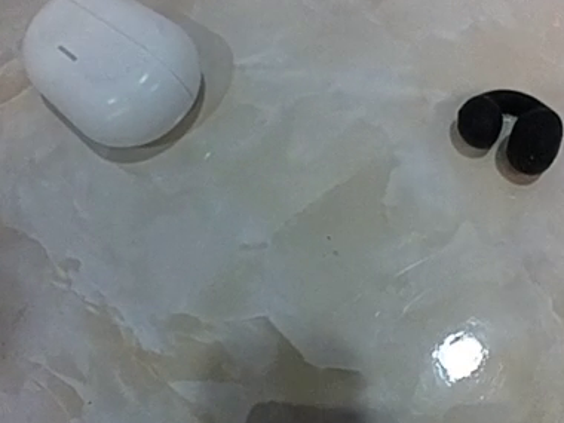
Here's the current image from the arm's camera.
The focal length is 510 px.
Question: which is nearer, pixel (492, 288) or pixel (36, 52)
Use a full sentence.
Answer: In this photo, of pixel (492, 288) and pixel (36, 52), the one closer to the camera is pixel (492, 288).

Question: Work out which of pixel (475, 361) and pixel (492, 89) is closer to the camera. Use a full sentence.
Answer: Of the two, pixel (475, 361) and pixel (492, 89), the one nearest the camera is pixel (475, 361).

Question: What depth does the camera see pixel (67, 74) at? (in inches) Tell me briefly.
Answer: The image puts pixel (67, 74) at a depth of 5.0 in.

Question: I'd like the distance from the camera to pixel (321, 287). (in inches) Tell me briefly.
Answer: Along the camera's viewing axis, pixel (321, 287) is 4.6 in out.

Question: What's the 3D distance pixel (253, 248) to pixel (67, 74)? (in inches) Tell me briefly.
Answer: The Euclidean distance from pixel (253, 248) to pixel (67, 74) measures 2.7 in.

